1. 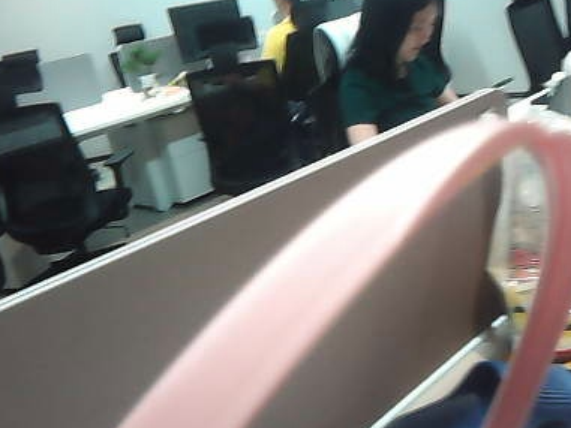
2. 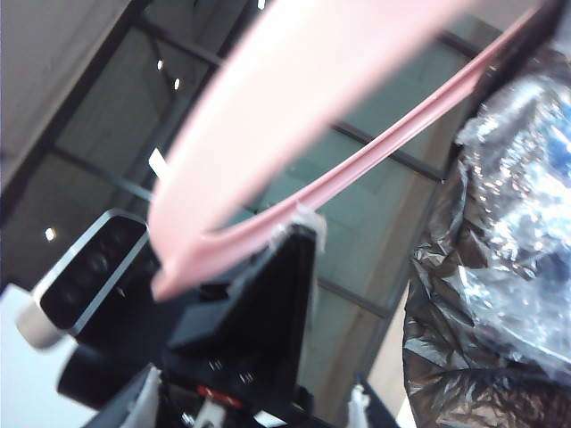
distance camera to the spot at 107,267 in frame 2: 0.20 metres.
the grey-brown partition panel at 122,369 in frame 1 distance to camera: 0.56 metres.
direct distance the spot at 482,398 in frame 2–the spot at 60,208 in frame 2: 3.32 metres.
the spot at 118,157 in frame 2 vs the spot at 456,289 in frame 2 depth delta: 3.04 metres.
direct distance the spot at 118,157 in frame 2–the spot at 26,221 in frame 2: 0.80 metres.
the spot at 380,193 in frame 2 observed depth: 3.03 metres.
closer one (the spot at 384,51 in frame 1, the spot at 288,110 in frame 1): The spot at 384,51 in frame 1.
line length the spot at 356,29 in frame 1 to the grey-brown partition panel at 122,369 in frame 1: 1.72 metres.
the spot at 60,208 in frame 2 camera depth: 2.96 metres.
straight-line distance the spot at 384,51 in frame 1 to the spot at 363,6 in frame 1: 0.14 metres.
